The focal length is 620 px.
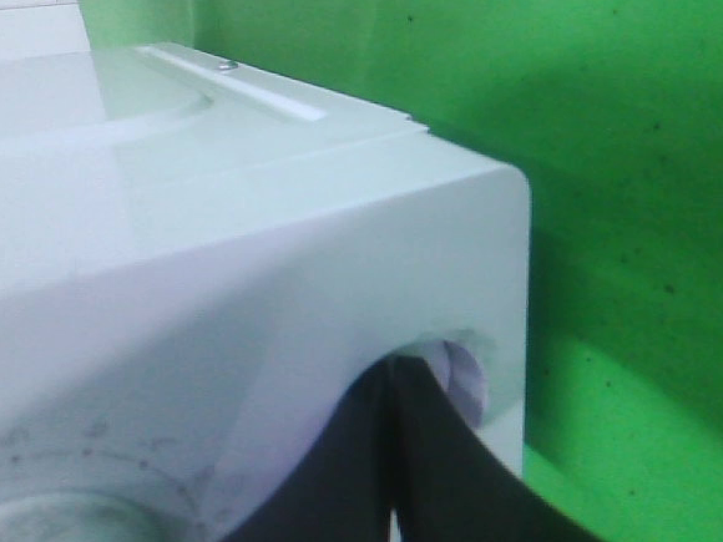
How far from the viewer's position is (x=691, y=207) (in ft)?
0.33

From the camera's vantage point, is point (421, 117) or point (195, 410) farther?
point (421, 117)

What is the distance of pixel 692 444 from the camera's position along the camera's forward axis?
112 mm

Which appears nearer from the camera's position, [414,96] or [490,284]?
[490,284]

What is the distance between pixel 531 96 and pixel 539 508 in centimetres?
8.2

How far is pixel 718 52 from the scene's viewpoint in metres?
0.09

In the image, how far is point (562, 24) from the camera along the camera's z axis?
112 mm

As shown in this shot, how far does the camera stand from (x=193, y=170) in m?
0.11

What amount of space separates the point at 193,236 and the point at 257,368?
0.02 m

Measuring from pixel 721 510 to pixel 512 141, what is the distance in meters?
0.08

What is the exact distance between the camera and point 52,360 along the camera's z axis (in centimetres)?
8.0

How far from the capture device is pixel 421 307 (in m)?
0.10

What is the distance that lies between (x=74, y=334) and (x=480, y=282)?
63 mm

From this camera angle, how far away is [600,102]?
109 mm

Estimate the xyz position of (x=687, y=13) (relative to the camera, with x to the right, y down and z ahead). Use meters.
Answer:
(0.048, -0.038, 0.090)

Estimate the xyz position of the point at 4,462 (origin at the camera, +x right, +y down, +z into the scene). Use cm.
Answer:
(-4.5, 2.4, 8.1)

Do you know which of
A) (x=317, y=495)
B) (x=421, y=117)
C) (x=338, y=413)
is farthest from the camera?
(x=421, y=117)

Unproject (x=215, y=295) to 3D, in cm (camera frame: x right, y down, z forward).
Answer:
(-2.0, 0.3, 8.6)

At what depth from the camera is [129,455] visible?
0.09 metres

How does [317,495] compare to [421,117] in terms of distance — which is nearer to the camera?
[317,495]

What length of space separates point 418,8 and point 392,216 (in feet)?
0.25

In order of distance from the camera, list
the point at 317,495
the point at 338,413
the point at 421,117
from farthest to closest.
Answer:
1. the point at 421,117
2. the point at 338,413
3. the point at 317,495

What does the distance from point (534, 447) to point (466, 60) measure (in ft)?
0.31
